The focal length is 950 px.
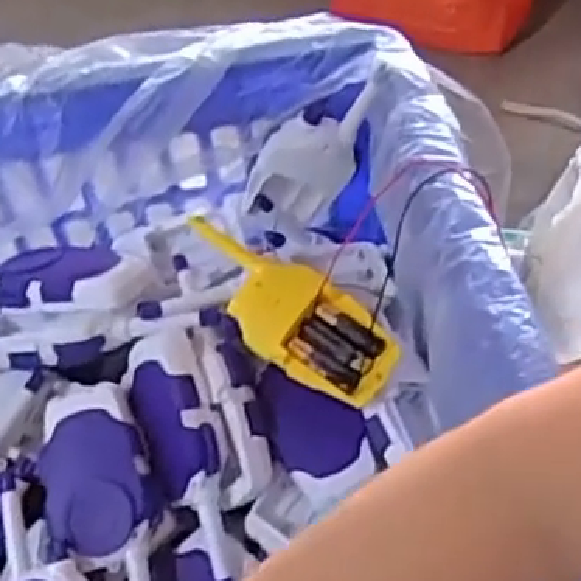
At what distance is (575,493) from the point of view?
317 millimetres

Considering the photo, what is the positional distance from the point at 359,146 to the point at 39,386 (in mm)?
270

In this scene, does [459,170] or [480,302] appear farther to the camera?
[459,170]

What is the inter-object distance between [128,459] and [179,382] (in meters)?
0.06

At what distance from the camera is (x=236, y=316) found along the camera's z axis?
62.3cm

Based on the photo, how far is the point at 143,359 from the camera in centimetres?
63.7

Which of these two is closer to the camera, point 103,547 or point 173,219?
point 103,547

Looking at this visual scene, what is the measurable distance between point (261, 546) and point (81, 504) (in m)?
0.12

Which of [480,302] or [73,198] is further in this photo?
[73,198]

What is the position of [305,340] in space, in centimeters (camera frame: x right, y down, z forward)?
(1.0, 3.2, 61.6)

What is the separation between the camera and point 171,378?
2.012ft

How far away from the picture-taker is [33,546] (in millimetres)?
628

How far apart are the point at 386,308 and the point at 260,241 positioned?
123mm

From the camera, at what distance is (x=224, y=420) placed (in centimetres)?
62.2

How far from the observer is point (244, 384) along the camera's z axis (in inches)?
24.86

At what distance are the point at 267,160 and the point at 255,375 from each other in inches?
5.74

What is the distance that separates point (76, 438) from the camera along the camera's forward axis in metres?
0.63

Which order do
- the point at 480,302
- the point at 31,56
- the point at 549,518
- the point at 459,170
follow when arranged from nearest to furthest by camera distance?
the point at 549,518 < the point at 480,302 < the point at 459,170 < the point at 31,56

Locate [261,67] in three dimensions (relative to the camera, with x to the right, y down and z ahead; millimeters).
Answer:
(-19, -151, 640)

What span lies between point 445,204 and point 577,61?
96.8 centimetres

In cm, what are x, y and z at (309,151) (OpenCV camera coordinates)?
(1.3, -9.5, 64.9)

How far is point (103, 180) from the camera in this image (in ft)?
2.25

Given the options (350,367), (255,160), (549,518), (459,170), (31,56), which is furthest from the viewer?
(31,56)
